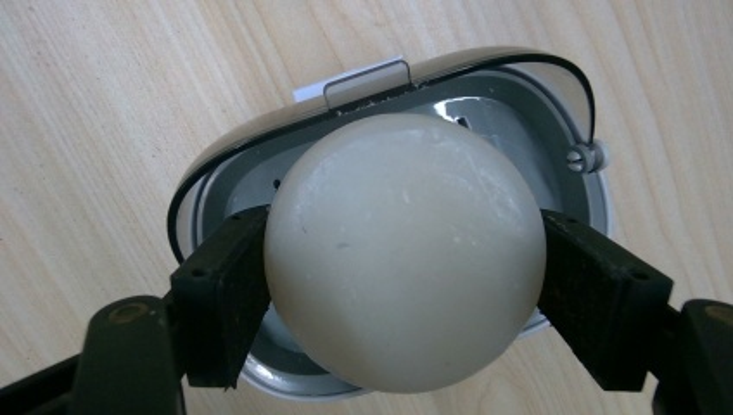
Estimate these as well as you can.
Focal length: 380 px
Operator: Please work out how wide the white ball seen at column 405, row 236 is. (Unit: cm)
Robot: about 6.0 cm
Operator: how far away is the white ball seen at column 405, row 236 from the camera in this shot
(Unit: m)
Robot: about 0.076 m
